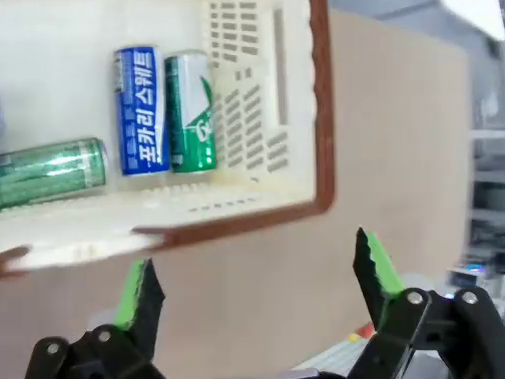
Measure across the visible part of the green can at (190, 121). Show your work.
Physical size: about 13.2 cm
Endpoints: (186, 51), (194, 172)
Apparent size = sqrt((194 - 186)^2 + (172 - 51)^2) = 121 px
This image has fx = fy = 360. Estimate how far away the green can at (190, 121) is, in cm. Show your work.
Depth = focal length * physical size / apparent size = 360 * 13.2 / 121 = 39.3 cm
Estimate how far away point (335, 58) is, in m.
0.561
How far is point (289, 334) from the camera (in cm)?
54.5
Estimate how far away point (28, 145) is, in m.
0.338
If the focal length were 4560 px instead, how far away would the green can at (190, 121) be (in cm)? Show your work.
Depth = focal length * physical size / apparent size = 4560 * 13.2 / 121 = 497.5 cm
